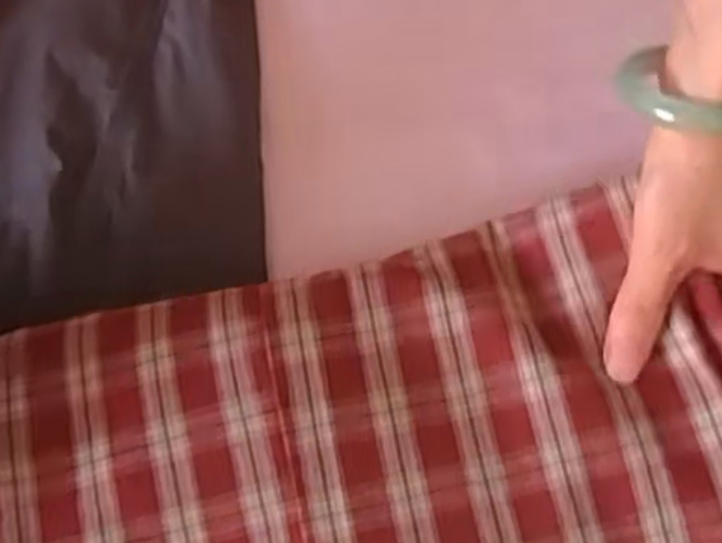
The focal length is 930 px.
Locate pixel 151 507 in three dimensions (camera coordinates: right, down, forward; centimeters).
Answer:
(-8.6, 9.7, 38.0)

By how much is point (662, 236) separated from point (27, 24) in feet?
1.086

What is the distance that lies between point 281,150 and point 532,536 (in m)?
0.226

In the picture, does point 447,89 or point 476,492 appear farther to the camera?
point 447,89

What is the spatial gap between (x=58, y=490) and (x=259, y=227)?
0.154 meters

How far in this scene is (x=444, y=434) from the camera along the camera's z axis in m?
0.387

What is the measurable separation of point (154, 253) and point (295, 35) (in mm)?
142

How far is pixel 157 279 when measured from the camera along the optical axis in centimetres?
44.9

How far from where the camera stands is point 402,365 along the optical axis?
1.312ft

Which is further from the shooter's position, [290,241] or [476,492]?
[290,241]

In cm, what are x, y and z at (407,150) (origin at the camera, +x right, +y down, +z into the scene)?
(2.4, -6.2, 48.2)

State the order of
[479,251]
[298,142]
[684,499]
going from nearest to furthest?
1. [684,499]
2. [479,251]
3. [298,142]

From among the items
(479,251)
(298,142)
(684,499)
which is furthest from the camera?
(298,142)

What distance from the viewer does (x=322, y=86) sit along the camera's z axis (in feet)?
1.615

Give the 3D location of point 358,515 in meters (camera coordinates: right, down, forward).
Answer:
(-0.001, 0.099, 0.376)

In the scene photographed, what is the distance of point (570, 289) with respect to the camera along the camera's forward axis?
0.405 meters

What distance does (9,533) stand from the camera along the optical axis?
376 mm

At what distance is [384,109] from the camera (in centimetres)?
49.1

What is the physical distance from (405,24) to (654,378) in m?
0.236

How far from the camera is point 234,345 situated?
0.403 m

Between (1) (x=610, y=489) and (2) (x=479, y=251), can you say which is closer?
(1) (x=610, y=489)

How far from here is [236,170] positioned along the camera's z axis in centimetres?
46.4

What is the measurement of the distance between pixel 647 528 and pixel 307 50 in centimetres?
29.3
